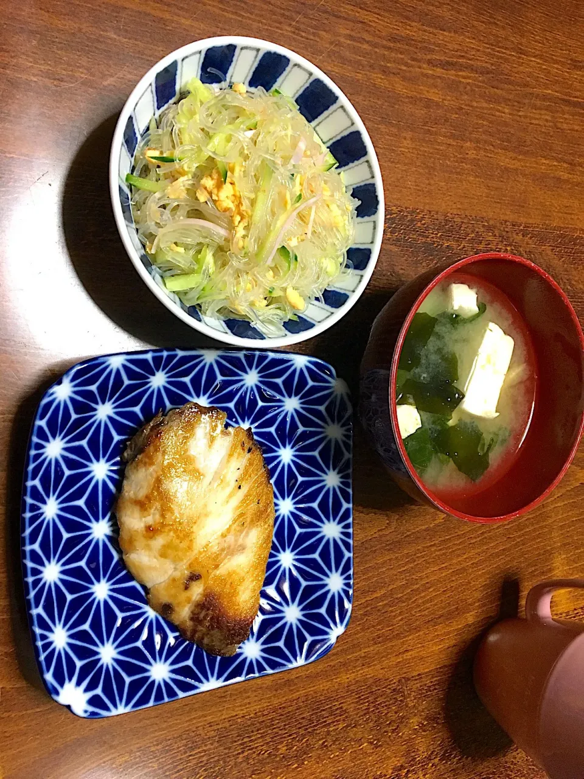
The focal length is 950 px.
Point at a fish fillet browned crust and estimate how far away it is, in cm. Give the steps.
Position in the image: (198, 524)
Endpoints: (184, 408), (216, 653)
Size in pixels = sqrt((216 - 184)^2 + (653 - 408)^2) = 247 px
Actual size ≈ 11.1 cm
Depth = focal length * actual size / size in pixels = 950 * 11.1 / 247 = 42.7 cm
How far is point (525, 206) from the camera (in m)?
0.515
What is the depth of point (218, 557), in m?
0.426
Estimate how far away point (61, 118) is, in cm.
42.7
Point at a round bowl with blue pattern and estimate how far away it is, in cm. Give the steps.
Position in the image: (322, 120)
Endpoints: (194, 43), (331, 323)
Size in pixels = sqrt((331 - 194)^2 + (323 - 43)^2) = 312 px
Actual size ≈ 13.8 cm
Depth = focal length * actual size / size in pixels = 950 * 13.8 / 312 = 42.0 cm
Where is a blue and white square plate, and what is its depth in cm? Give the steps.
Position in the image: (87, 555)
Endpoints: (47, 686), (317, 362)
Size in pixels = sqrt((317 - 47)^2 + (686 - 362)^2) = 422 px
Actual size ≈ 19.1 cm
Depth = focal length * actual size / size in pixels = 950 * 19.1 / 422 = 43.0 cm
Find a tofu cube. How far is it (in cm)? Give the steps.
Position in the image: (488, 373)
Endpoints: (477, 416), (500, 328)
Size in pixels = sqrt((500 - 477)^2 + (416 - 328)^2) = 91 px
Actual size ≈ 4.3 cm
Depth = focal length * actual size / size in pixels = 950 * 4.3 / 91 = 44.9 cm
